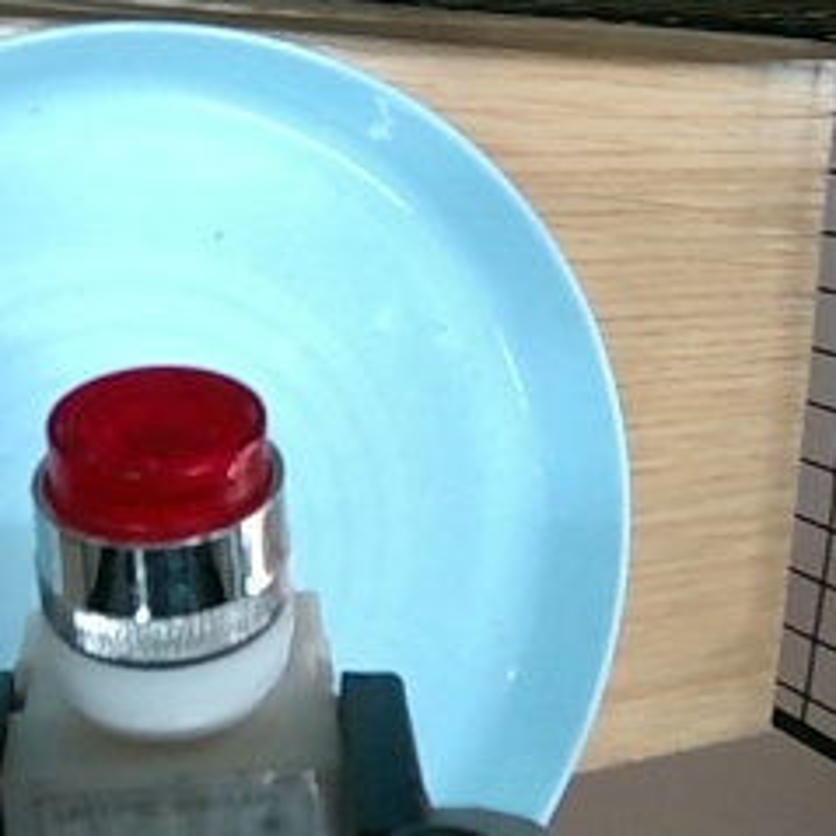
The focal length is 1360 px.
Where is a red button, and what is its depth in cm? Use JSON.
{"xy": [162, 459], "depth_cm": 13.3}
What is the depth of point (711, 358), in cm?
28.7
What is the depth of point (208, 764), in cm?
13.9
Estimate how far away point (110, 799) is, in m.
0.138
